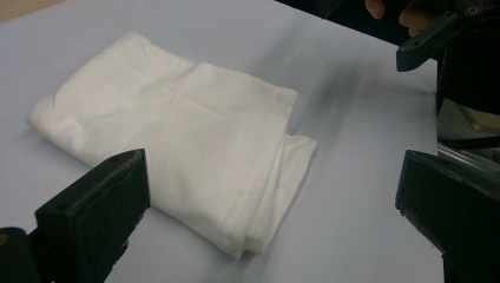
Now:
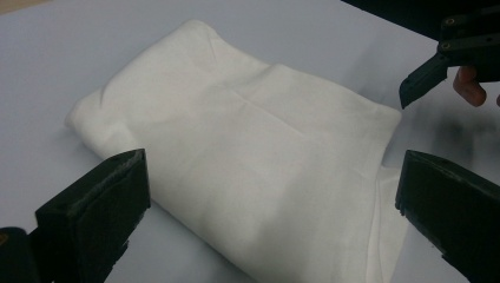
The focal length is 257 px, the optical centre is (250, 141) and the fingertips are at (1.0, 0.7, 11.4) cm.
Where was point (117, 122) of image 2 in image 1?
[69, 118]
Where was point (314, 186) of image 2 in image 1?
[226, 153]
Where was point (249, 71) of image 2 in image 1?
[178, 69]
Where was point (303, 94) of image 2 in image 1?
[220, 84]
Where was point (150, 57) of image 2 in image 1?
[93, 65]
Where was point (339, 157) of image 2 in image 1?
[248, 130]
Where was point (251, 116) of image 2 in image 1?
[179, 104]
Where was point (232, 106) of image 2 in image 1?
[164, 98]
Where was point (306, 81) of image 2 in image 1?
[223, 74]
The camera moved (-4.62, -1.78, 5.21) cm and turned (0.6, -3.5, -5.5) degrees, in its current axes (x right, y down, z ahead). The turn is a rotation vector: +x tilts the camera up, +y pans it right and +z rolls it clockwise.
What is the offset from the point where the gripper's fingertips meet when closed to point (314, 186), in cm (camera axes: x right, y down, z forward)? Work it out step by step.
In image 1: (226, 153)
Lens distortion: small
With the camera's turn undone = (226, 153) rotated by (-0.6, 3.5, 5.5) degrees = (241, 154)
Disparity in x = 241 - 314 = -73 px
Pixels from centre = 241 - 250 = -9 px
Depth = (focal length * move right - pixels from centre * move ahead) / disparity = (257 * (-4.62) - (-9) * 5.21) / (-73) = (-1187.34 - (-46.89)) / (-73) = -1140.45 / (-73) = 15.6 cm
Right of the camera = (x - centre x) * depth / focal length = (314 - 250) * 15.6 / 257 = 3.9 cm
Down from the camera = (y - centre y) * depth / focal length = (186 - 141) * 15.6 / 257 = 2.7 cm
Offset = (right, down, depth) - fingertips = (3.9, 2.7, 15.6) - (1.0, 0.7, 11.4) = (2.9, 2.0, 4.2) cm
Between the fingers? no
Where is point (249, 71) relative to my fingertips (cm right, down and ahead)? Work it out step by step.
In image 1: (178, 69)
Lens distortion: small
With the camera's turn undone = (178, 69) rotated by (-0.6, 3.5, 5.5) degrees = (202, 67)
Disparity in x = 202 - 249 = -47 px
Pixels from centre = 202 - 250 = -48 px
Depth = (focal length * move right - pixels from centre * move ahead) / disparity = (257 * (-4.62) - (-48) * 5.21) / (-47) = (-1187.34 - (-250.08)) / (-47) = -937.26 / (-47) = 19.9 cm
Right of the camera = (x - centre x) * depth / focal length = (249 - 250) * 19.9 / 257 = -0.1 cm
Down from the camera = (y - centre y) * depth / focal length = (71 - 141) * 19.9 / 257 = -5.4 cm
Offset = (right, down, depth) - fingertips = (-0.1, -5.4, 19.9) - (1.0, 0.7, 11.4) = (-1.1, -6.1, 8.5) cm
Between the fingers? no
